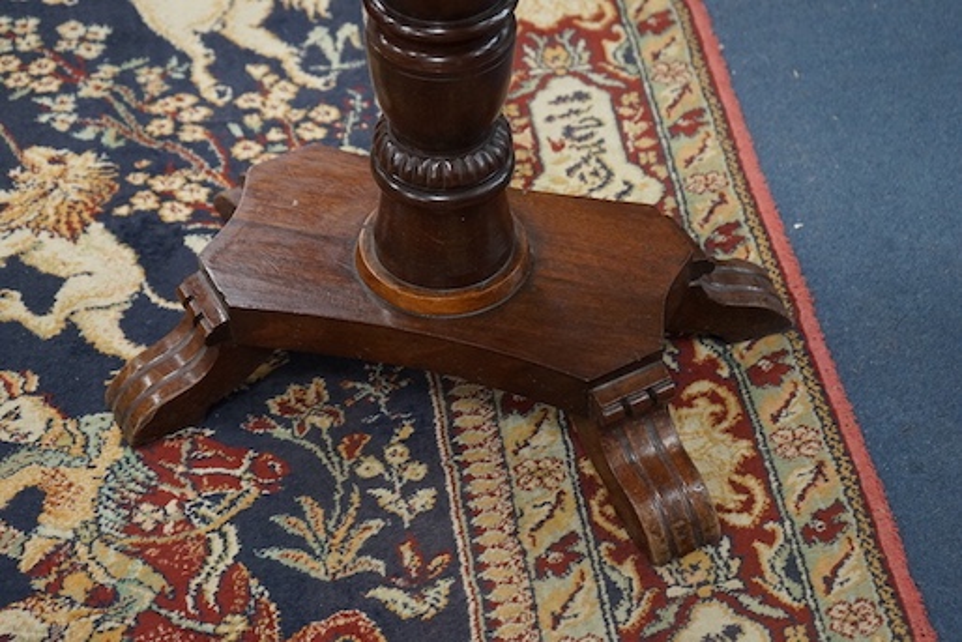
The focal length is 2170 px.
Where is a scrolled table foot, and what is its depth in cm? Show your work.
Position in the image: (648, 468)
Endpoints: (614, 382), (684, 554)
Size in the image = √((684 − 614)² + (554 − 382)²) = 186 px
Real size ≈ 14.0 cm
Depth = focal length × real size ÷ size in the image = 2170 × 14.0 ÷ 186 = 163.3 cm
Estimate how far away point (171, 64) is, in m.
2.07
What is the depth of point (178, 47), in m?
2.09
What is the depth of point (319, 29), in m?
2.12
